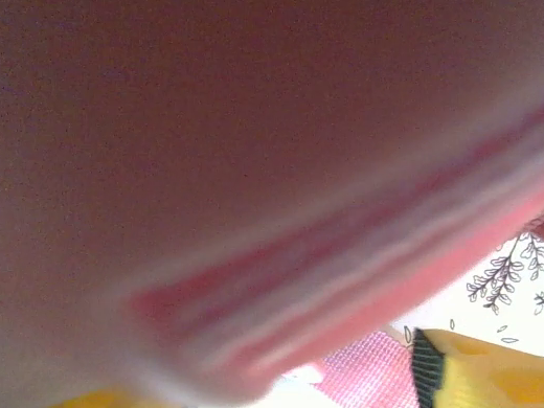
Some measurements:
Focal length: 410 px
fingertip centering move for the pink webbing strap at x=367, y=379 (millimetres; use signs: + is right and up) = [17, -25]
